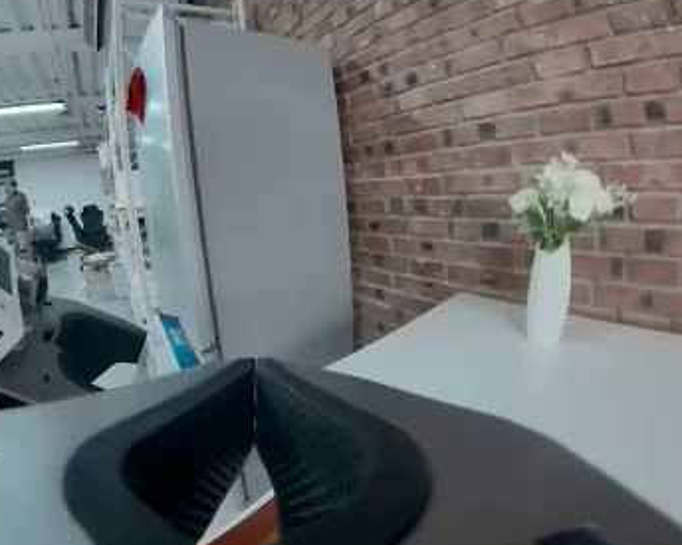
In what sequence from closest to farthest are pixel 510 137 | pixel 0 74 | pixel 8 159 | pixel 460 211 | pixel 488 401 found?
pixel 488 401 → pixel 510 137 → pixel 460 211 → pixel 0 74 → pixel 8 159

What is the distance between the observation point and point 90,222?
11.070 ft

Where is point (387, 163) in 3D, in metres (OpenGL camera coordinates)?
(0.151, 0.326, -0.896)

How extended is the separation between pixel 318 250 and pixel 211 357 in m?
0.434

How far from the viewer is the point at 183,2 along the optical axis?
1.419m

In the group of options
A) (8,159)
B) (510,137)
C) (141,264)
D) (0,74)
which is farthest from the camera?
(8,159)

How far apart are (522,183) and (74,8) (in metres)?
3.476

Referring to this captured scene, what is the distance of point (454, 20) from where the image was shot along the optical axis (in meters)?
0.604

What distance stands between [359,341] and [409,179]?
64.2cm

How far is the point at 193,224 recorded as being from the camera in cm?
61.3

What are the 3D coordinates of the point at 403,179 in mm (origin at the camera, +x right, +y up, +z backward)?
(191, 268, -875)

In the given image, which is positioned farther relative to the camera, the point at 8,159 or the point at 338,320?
the point at 8,159

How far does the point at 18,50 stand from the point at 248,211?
338.6cm

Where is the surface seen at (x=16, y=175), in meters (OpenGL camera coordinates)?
(-4.433, 1.203, -2.480)

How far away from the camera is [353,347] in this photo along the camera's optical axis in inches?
45.91

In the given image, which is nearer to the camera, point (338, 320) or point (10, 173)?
point (338, 320)

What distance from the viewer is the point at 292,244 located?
83.9 cm

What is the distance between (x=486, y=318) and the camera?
0.689m

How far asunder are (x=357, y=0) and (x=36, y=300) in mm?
1112

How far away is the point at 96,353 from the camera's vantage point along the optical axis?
0.178 meters

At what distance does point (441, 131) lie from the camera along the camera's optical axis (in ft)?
2.448

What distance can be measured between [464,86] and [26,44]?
3698 mm

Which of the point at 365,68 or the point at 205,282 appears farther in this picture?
the point at 365,68
